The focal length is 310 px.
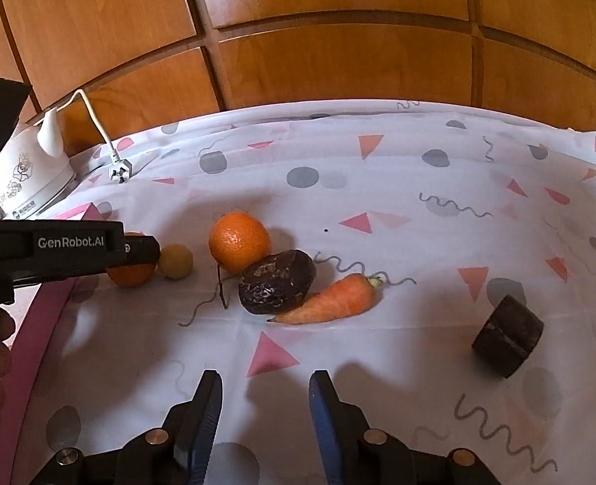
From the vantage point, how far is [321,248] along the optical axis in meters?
0.21

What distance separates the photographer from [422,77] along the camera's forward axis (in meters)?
0.38

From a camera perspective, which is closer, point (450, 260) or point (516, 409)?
point (516, 409)

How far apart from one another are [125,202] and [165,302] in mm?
164

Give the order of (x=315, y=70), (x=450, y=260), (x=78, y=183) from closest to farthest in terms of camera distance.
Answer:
(x=450, y=260), (x=315, y=70), (x=78, y=183)

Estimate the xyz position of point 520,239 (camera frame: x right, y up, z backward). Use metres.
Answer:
(0.180, 0.012, -0.200)

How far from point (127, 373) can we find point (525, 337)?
20.9cm

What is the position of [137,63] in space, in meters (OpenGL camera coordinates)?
(-0.243, 0.305, -0.386)

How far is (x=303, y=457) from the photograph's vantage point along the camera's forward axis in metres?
0.11

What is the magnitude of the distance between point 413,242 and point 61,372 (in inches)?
10.19

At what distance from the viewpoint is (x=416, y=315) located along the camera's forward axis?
0.16 meters

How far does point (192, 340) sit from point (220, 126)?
35.1cm

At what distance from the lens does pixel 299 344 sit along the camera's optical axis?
153 mm

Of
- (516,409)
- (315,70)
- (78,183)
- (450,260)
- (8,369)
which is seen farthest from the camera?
(78,183)

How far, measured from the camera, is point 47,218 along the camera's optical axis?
1.045 ft

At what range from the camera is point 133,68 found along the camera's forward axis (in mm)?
390

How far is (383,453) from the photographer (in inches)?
2.53

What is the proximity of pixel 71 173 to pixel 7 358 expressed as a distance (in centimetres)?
46.3

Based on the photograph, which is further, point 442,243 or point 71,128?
point 71,128

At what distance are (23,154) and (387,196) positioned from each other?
0.51 meters

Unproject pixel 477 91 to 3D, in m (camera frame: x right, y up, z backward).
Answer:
(0.276, 0.243, -0.368)

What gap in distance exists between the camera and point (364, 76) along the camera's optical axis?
39.0cm

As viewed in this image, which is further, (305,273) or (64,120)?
(64,120)
